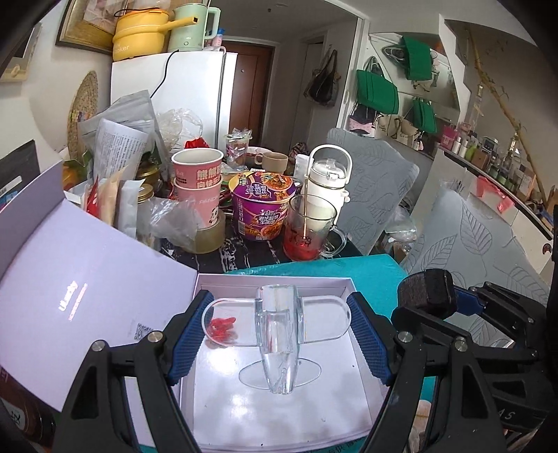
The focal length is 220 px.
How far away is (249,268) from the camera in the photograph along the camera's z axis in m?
0.372

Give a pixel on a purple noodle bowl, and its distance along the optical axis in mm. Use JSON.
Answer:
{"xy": [263, 206], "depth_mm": 382}

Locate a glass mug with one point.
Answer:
(306, 229)

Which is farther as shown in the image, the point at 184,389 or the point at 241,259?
the point at 241,259

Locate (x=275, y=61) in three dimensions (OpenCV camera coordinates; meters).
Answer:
(-0.044, -2.911, 2.687)

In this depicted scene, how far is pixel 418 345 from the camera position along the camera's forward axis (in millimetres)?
63

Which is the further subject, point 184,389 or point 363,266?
point 363,266

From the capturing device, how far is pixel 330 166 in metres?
0.425

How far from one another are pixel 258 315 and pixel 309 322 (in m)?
0.026

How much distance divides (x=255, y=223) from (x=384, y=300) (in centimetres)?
28.3

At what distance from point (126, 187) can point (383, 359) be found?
345mm

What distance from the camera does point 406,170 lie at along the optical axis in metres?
0.547

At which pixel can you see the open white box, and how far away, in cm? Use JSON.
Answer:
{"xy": [344, 411], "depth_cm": 19.1}

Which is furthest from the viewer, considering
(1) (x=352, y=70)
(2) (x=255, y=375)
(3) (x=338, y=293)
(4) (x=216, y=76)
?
(1) (x=352, y=70)

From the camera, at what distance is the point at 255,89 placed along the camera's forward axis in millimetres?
3047

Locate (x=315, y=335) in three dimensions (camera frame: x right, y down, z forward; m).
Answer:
(0.019, 0.051, 0.099)

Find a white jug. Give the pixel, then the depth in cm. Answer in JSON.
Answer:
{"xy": [325, 188], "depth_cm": 42.5}

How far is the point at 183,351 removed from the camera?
7.1cm

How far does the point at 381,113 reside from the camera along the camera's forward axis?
153.1 cm

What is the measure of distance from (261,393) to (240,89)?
3.887 m

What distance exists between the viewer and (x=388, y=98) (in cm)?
135.1
